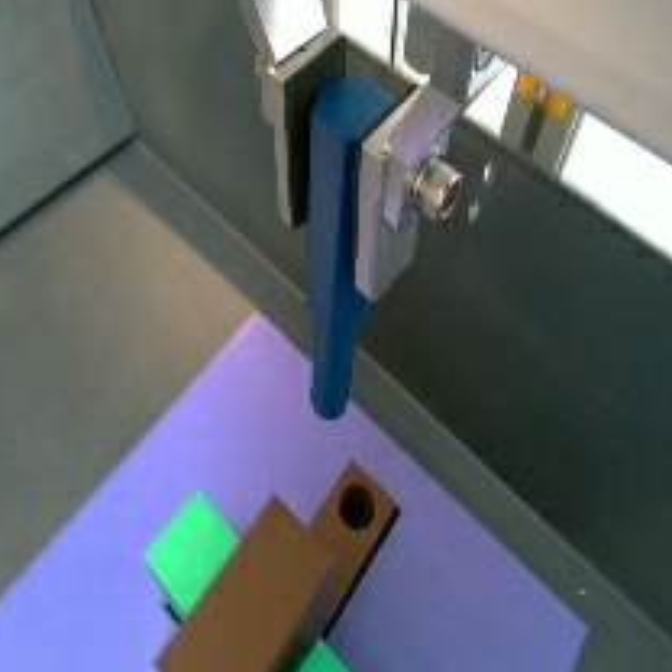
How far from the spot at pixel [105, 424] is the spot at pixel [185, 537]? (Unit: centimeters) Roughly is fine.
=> Straight line: 17 cm.
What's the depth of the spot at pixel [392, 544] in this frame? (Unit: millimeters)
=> Looks like 268 mm.
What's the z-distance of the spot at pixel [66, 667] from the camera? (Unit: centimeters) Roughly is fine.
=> Close to 23 cm.
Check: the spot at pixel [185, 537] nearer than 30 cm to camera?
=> yes
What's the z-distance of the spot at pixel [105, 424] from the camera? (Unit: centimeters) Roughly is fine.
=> It's 34 cm away.
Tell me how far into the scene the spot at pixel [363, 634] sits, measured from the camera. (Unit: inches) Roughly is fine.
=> Maybe 10 in.
